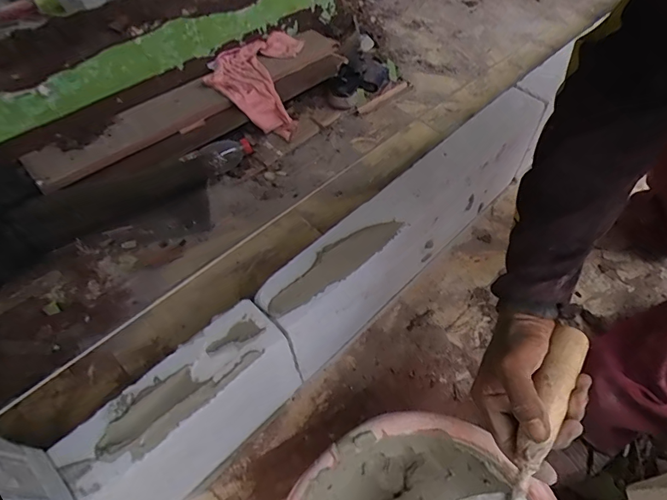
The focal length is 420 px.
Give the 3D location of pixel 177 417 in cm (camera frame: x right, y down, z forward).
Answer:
(-15.8, 17.1, 44.9)

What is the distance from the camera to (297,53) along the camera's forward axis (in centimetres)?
106.4

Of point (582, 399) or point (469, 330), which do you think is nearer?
point (582, 399)

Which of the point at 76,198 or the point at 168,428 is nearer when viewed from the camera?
the point at 168,428

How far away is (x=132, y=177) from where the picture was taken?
78.6 centimetres

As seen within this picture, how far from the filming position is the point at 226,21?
100.4 cm

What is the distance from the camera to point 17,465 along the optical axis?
0.378m

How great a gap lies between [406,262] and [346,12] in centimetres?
92.8

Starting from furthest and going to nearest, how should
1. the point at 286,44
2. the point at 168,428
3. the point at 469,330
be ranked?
the point at 286,44
the point at 469,330
the point at 168,428

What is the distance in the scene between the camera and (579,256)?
1.142 feet

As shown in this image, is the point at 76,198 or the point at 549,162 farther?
the point at 76,198

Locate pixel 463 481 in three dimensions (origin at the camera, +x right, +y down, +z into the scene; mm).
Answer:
(148, 262, 464)

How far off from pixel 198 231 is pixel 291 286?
38.8cm

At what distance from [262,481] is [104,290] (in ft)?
1.457

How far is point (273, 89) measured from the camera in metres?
0.991

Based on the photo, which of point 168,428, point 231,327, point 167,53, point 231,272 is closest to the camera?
point 168,428

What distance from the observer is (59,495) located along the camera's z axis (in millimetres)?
386

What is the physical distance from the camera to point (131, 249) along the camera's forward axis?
83.2 cm

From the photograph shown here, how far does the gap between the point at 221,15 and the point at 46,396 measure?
836mm

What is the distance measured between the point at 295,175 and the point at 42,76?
49.1 cm

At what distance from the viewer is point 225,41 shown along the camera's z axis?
3.402 ft

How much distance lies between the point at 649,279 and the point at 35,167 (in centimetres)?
117.4

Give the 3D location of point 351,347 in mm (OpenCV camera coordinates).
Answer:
(31, 161, 698)
